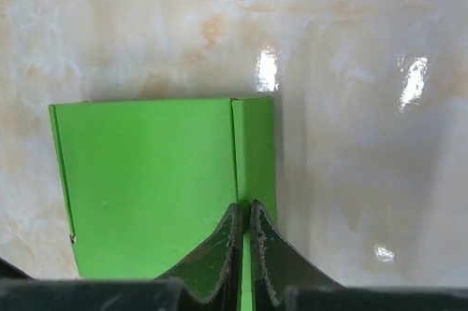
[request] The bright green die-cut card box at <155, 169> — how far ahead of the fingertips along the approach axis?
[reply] 0.9 in
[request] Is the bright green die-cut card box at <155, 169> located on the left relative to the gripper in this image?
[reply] yes
